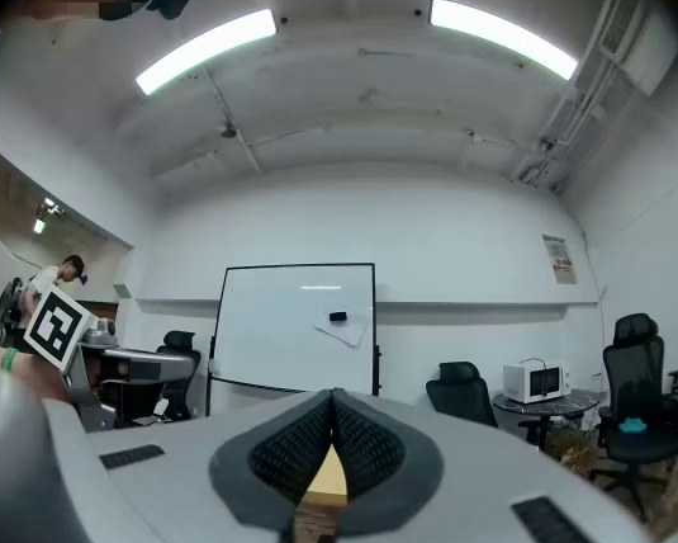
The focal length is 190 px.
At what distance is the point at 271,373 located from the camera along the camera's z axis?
1084mm

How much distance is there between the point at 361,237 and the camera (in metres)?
1.58

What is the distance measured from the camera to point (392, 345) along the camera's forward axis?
4.453 ft

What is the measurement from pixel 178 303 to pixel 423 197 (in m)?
2.65

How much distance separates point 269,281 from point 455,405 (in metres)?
1.57

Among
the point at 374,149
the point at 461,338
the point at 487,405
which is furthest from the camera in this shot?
the point at 374,149

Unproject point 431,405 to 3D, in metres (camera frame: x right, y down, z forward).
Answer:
(0.711, 0.990, 1.151)

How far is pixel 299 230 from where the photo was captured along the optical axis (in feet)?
5.45

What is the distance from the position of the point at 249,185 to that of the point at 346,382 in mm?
2180

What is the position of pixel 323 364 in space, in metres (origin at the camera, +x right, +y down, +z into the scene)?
(-0.094, 0.573, 1.088)

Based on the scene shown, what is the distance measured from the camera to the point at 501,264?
1393 mm

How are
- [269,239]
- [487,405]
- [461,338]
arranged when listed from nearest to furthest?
[487,405] → [461,338] → [269,239]

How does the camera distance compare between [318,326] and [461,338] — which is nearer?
[318,326]

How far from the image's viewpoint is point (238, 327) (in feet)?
3.99

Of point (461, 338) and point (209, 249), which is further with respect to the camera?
point (209, 249)

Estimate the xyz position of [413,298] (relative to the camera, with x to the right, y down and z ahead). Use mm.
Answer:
(550, 193, 1341)

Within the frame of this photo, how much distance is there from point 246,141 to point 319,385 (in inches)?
89.64

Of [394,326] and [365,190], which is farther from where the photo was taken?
[365,190]

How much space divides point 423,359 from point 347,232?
3.901ft

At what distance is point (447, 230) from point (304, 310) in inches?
54.20

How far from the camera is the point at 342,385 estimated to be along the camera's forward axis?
103.3 centimetres

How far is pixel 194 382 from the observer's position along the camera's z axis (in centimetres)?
130.5

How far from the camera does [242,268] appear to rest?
4.568 ft
